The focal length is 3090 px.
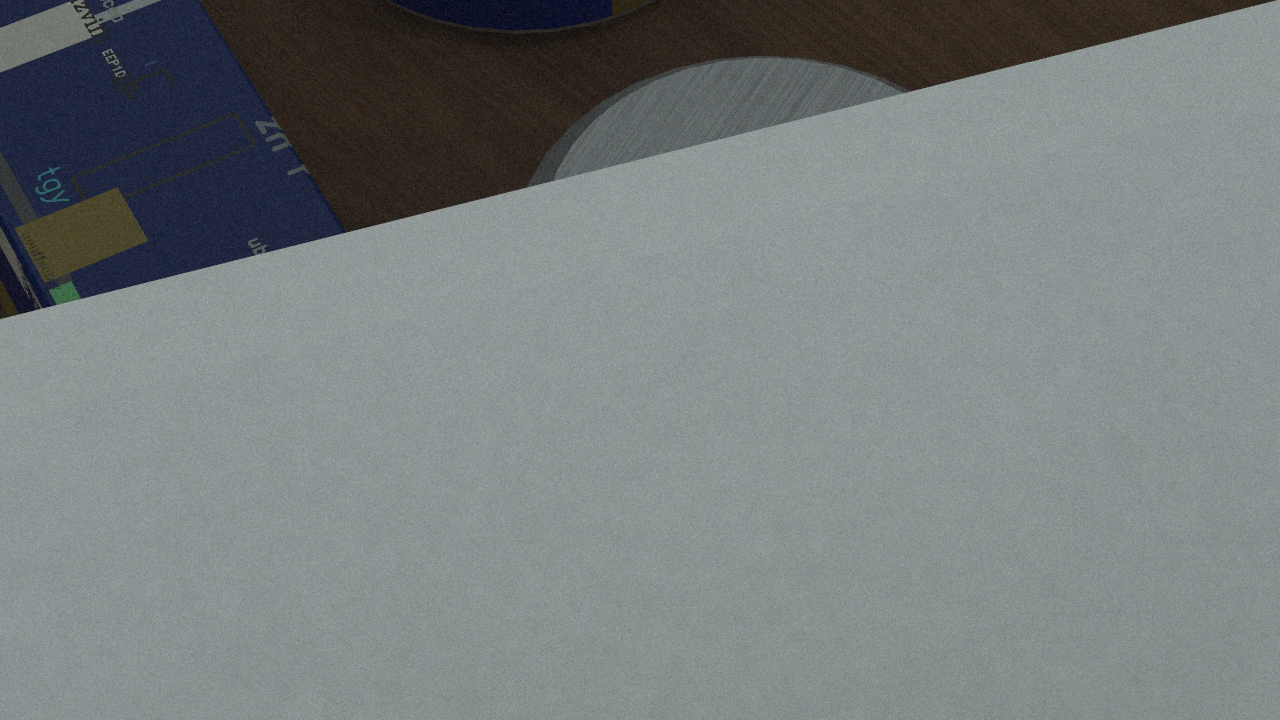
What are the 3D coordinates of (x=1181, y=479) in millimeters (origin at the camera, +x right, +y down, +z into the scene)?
(57, 12, 323)

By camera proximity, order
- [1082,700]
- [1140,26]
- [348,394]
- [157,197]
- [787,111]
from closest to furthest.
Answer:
[348,394] → [1082,700] → [787,111] → [157,197] → [1140,26]

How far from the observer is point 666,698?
1.063 feet

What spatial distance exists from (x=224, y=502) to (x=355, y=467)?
0.01 m

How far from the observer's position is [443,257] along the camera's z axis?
26.4 cm

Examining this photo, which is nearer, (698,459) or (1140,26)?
(698,459)

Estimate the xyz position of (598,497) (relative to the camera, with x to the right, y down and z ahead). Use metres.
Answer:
(-0.004, 0.013, 0.290)

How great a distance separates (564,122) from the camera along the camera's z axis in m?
0.56

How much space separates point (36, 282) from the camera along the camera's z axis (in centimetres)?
49.0

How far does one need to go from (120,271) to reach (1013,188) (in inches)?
9.72

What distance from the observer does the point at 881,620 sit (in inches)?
12.82

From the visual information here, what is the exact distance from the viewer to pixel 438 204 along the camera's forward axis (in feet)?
1.81

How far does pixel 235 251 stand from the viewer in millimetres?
493

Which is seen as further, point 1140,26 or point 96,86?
point 1140,26

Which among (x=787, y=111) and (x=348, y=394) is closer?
(x=348, y=394)

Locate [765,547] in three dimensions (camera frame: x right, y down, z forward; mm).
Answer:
(12, 19, 307)

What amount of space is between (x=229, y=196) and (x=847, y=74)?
0.435ft

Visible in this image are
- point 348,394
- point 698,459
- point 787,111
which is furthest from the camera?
point 787,111

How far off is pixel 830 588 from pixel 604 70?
267 millimetres

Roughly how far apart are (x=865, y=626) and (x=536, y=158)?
0.807ft

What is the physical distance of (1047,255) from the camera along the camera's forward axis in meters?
0.28

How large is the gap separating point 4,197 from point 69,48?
33 millimetres

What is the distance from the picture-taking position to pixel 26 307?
50.9 centimetres
